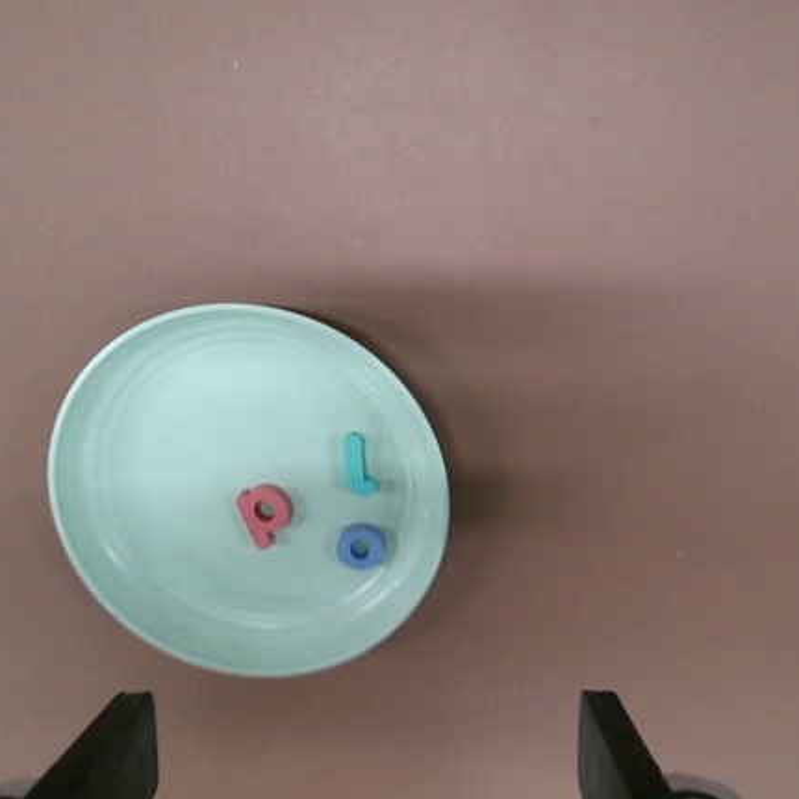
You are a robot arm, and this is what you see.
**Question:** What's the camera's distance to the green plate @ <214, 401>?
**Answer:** Approximately 14.0 inches.

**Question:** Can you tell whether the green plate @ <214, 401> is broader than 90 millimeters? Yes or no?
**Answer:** Yes

